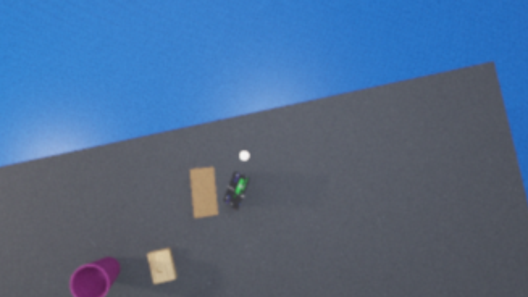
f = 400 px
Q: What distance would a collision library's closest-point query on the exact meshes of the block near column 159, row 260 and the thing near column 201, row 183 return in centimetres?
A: roughly 9 centimetres
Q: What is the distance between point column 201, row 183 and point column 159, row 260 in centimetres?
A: roughly 19 centimetres
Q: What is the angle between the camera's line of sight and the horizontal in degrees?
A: roughly 87 deg
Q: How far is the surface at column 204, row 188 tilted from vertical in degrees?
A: roughly 66 deg
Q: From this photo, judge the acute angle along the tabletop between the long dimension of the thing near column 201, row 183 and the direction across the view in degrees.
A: roughly 84 deg
